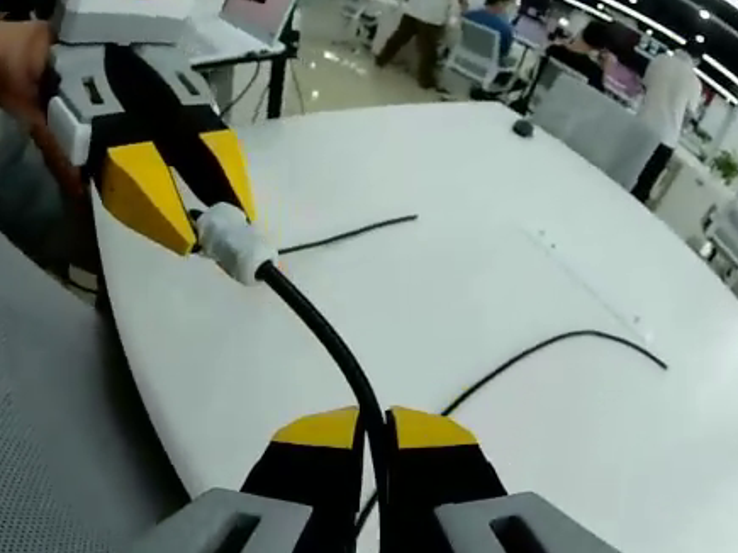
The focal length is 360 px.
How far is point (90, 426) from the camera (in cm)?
19.8
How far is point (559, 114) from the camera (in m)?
1.065
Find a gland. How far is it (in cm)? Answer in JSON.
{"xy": [233, 243], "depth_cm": 10.9}
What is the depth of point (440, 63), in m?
3.360
